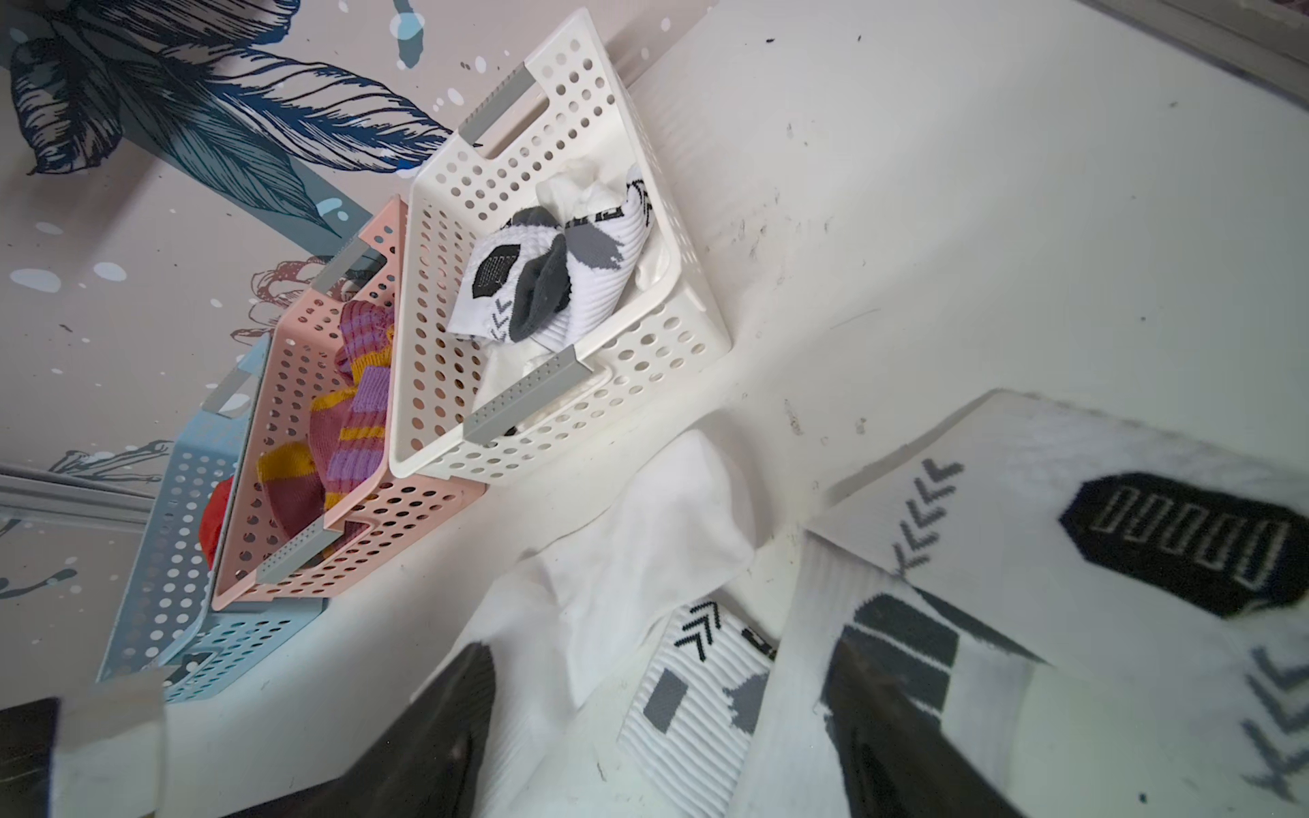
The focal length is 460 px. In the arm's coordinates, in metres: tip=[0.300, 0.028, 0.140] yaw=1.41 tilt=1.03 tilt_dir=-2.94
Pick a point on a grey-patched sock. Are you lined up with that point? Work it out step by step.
Grey-patched sock: at (807, 636)
Spot straight below the gripper: (799, 662)
Error right in the picture ≈ 0.005 m
Error up in the picture ≈ 0.009 m
Picture right, in the arm's axes = (cos(yaw), sin(yaw)) = (cos(1.41), sin(1.41)) = (0.160, 0.987)
Picture up, in the arm's axes = (-sin(yaw), cos(yaw)) = (-0.987, 0.160)
Move = error right · picture right + error up · picture up = 0.005 · (0.160, 0.987) + 0.009 · (-0.987, 0.160) = (-0.008, 0.006) m
Goal = tip + move = (0.300, 0.028) + (-0.008, 0.006) = (0.292, 0.034) m
Distance to move = √((-0.008)² + 0.006²) = 0.010 m
Lined up (within 0.02 m)? 0.010 < 0.02, so yes
